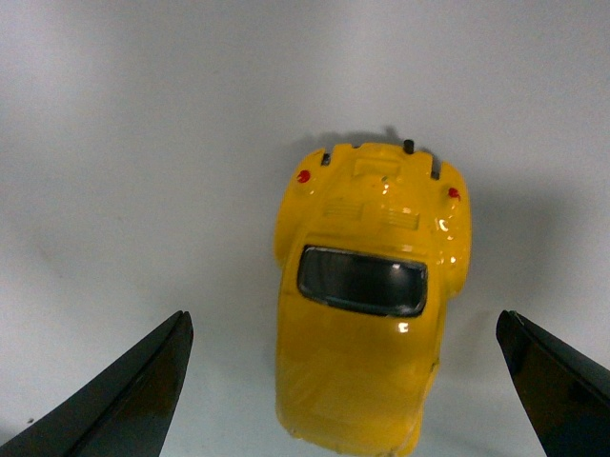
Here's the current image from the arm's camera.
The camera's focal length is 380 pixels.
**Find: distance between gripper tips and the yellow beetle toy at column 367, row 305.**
2.7 cm, roughly.

